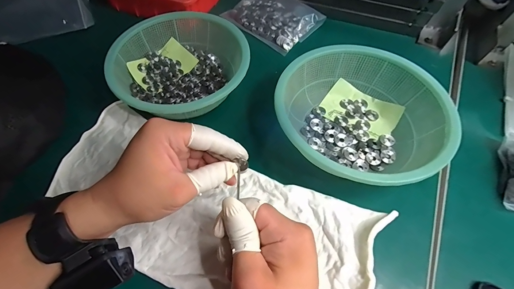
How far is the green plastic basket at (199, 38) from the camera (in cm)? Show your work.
Edge pixels: (103, 65), (249, 65)
True span ≈ 20.9 cm
Apparent span = 249 − 103 = 146 px
Focal length ≈ 260 px
Distance from the camera = focal length × true span ÷ apparent span = 260 × 20.9 ÷ 146 = 37.2 cm
